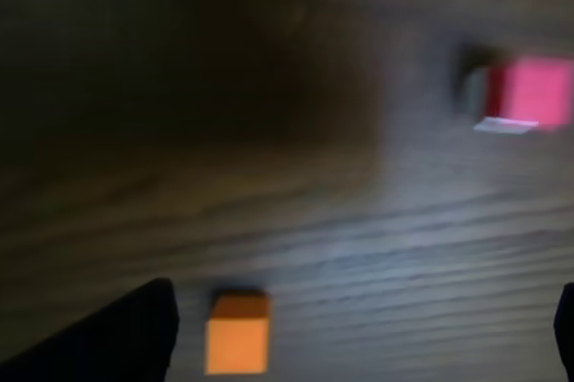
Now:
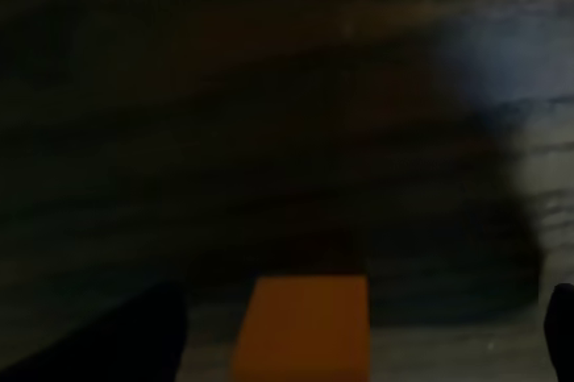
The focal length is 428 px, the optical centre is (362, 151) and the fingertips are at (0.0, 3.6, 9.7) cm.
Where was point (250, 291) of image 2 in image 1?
[217, 297]
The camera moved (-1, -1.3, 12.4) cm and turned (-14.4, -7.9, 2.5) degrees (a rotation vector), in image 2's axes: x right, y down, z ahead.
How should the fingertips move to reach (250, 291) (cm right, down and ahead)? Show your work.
Same point in image 1: (217, 297)
Lens distortion: small
Without the rotation = (217, 297) rotated by (14.4, 7.9, -2.5) degrees = (290, 186)
Disparity in y = 186 - 291 = -105 px
Pixels from centre = 186 - 151 = 35 px
Depth = (focal length * move down - pixels from centre * move ahead) / disparity = (428 * (-1.3) - 35 * 12.4) / (-105) = (-556.4 - 434) / (-105) = -990.4 / (-105) = 9.4 cm
Right of the camera = (x - centre x) * depth / focal length = (250 - 362) * 9.4 / 428 = -2.5 cm
Down from the camera = (y - centre y) * depth / focal length = (291 - 151) * 9.4 / 428 = 3.1 cm
Offset = (right, down, depth) - fingertips = (-2.5, 3.1, 9.4) - (0.0, 3.6, 9.7) = (-2.5, -0.5, -0.3) cm
Is that point where the fingertips would close? maybe
